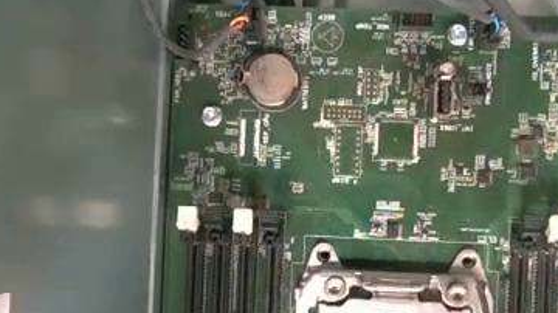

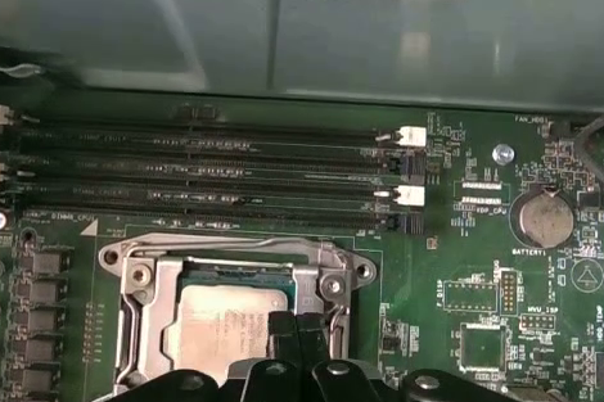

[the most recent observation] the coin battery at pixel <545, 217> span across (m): 0.020
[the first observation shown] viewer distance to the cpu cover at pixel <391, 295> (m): 0.233
